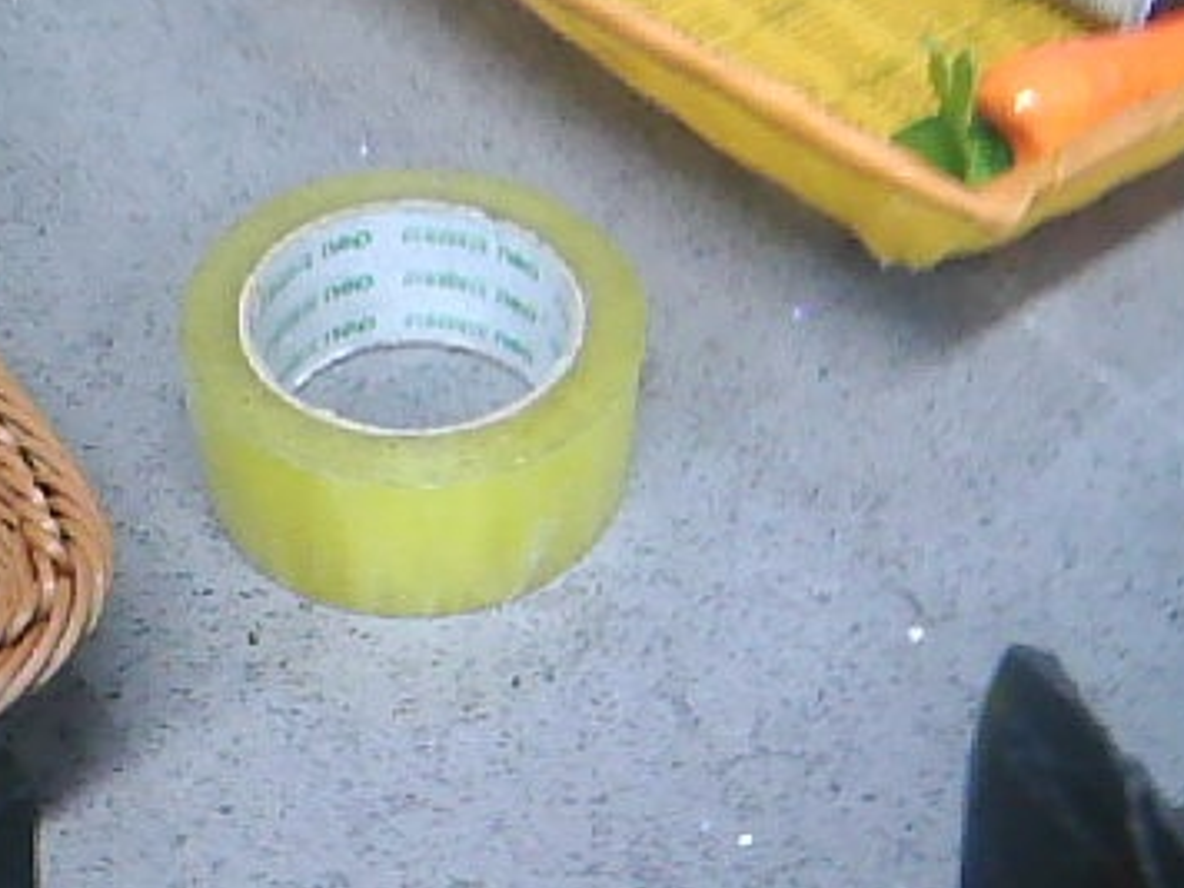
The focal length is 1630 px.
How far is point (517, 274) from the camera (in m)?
0.416
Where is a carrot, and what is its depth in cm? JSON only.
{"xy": [1045, 94], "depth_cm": 46.0}
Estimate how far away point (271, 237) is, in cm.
40.2
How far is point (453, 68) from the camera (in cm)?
53.3
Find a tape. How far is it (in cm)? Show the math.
Pixel: (460, 517)
Endpoints: (187, 394), (636, 394)
Apparent size = 636 − 187 = 449 px
Physical size ≈ 10.2 cm
Distance from the camera = focal length × physical size / apparent size = 1630 × 10.2 / 449 = 37.0 cm
